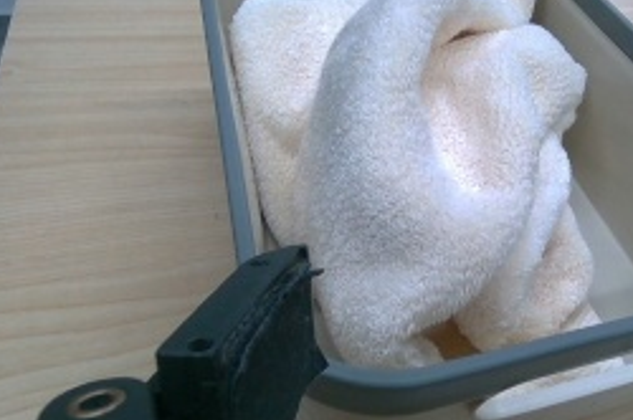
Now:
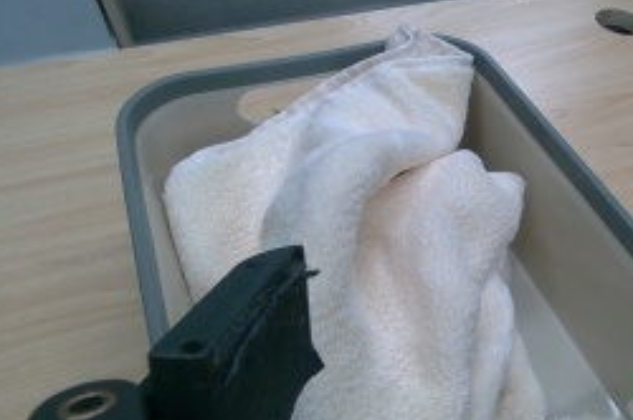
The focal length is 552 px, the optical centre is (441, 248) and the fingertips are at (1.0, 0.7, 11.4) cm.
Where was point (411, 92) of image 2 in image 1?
out of view
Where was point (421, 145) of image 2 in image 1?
[493, 5]
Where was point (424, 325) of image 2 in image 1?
[487, 143]
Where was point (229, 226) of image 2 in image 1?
[291, 62]
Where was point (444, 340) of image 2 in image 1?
[508, 153]
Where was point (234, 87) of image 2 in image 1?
out of view
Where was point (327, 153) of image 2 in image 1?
out of view
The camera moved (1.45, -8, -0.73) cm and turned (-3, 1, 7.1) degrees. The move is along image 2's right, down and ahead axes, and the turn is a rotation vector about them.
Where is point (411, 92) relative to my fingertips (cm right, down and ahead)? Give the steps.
In image 1: out of view, so can't triangulate
Depth ≈ 29.2 cm
Right of the camera = (x - centre x) * depth / focal length = (411 - 441) * 29.2 / 552 = -1.6 cm
Down from the camera = (y - centre y) * depth / focal length = (92 - 248) * 29.2 / 552 = -8.3 cm
Offset = (right, down, depth) - fingertips = (-1.6, -8.3, 29.2) - (1.0, 0.7, 11.4) = (-2.6, -9.0, 17.8) cm
Between the fingers? no
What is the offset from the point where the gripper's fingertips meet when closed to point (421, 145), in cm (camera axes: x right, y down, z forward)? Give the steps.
In image 1: (493, 5)
Lens distortion: small
Corrected for the turn = (493, 5) rotated by (3, -1, -7.1) degrees = (452, -34)
Parallax in y = -34 - 145 = -179 px
Pixels from centre = -34 - 248 = -282 px
Depth = (focal length * move down - pixels from centre * move ahead) / parallax = (552 * (-8) - (-282) * (-0.73)) / (-179) = (-4416 - 205.86) / (-179) = -4621.86 / (-179) = 25.8 cm
Right of the camera = (x - centre x) * depth / focal length = (421 - 441) * 25.8 / 552 = -0.9 cm
Down from the camera = (y - centre y) * depth / focal length = (145 - 248) * 25.8 / 552 = -4.8 cm
Offset = (right, down, depth) - fingertips = (-0.9, -4.8, 25.8) - (1.0, 0.7, 11.4) = (-1.9, -5.5, 14.4) cm
Between the fingers? no
